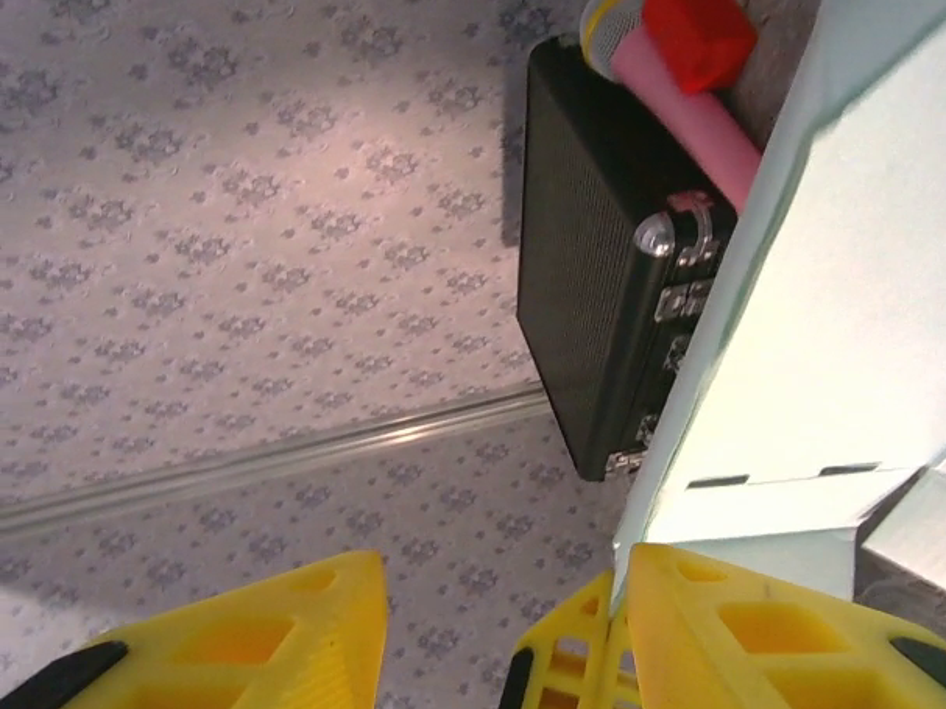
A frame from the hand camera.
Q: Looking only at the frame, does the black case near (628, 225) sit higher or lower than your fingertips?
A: Higher.
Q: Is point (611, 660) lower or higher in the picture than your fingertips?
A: Lower.
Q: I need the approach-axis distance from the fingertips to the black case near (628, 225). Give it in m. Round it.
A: 0.24 m.
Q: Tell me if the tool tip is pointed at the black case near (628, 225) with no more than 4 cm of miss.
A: No.
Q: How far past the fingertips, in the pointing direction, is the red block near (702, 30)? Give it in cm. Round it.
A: 25 cm.
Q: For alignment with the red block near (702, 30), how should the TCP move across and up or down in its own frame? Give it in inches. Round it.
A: 4 in to the right, then 3 in up.
